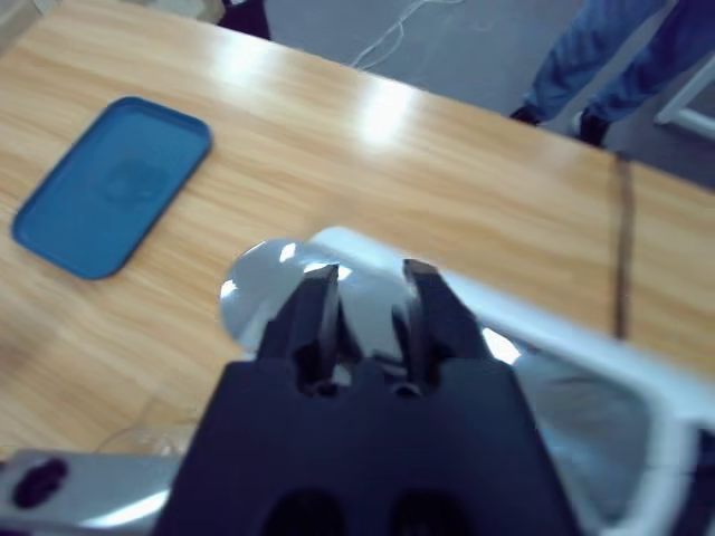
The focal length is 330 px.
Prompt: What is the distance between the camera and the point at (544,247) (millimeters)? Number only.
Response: 368

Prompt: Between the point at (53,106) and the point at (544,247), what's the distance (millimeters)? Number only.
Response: 677

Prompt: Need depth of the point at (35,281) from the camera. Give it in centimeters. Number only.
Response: 36.8

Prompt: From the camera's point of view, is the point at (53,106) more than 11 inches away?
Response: yes

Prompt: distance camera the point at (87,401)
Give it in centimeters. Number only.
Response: 32.7

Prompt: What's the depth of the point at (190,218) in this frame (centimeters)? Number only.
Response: 38.9

